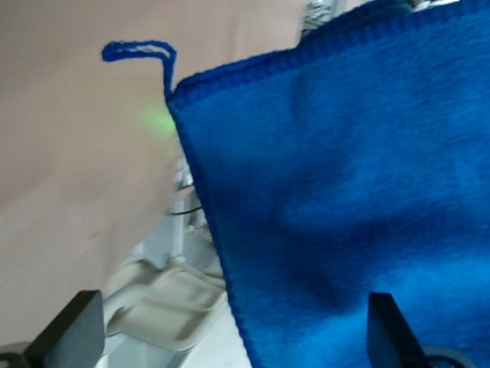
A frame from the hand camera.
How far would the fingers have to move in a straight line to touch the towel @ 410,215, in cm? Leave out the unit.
8.0
